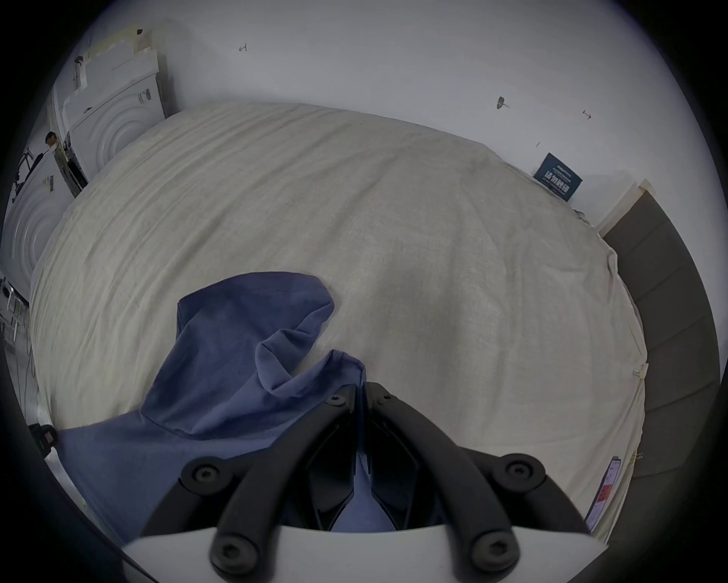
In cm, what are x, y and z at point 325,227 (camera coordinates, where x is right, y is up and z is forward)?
(-4.6, 7.7, 24.7)

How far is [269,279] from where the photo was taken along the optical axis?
7.73 inches

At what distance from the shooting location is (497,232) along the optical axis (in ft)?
0.967

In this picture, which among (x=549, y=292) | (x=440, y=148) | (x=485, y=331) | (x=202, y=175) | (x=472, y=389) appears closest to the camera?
(x=472, y=389)

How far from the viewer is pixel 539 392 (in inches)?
7.14

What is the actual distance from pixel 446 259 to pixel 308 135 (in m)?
0.391

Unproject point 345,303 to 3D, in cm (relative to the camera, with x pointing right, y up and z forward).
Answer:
(-1.8, -1.1, 20.5)

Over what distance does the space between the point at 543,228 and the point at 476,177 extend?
0.596ft

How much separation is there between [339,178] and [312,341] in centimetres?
24.6

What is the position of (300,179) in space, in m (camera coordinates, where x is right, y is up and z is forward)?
(-0.097, 0.170, 0.288)

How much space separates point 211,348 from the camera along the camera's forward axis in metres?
0.157

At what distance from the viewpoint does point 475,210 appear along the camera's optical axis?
12.29 inches

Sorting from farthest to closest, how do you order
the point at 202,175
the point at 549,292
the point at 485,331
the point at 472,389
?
the point at 202,175 > the point at 549,292 > the point at 485,331 > the point at 472,389

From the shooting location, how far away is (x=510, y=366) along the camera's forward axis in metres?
0.194

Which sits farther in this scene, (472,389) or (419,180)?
(419,180)

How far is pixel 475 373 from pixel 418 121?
2.445 feet

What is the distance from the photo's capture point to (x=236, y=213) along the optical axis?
0.790 feet

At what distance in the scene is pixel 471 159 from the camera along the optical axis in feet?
1.410

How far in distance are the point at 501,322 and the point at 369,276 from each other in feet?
0.536

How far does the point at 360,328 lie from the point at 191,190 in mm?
354

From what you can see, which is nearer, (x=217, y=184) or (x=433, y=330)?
(x=433, y=330)

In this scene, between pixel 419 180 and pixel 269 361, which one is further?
pixel 419 180

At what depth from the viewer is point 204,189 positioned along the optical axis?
260 mm
